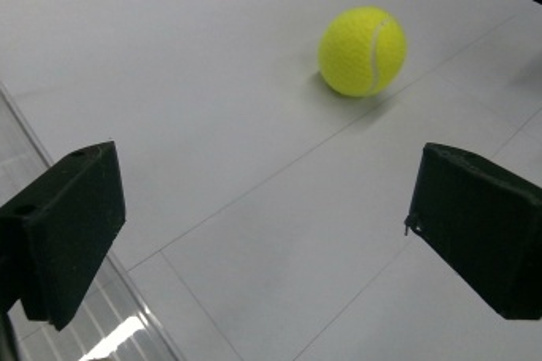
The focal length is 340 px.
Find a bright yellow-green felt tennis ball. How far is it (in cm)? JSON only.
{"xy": [363, 43], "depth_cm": 24.3}
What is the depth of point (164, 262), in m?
0.19
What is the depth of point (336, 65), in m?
0.26
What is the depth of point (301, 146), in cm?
25.2
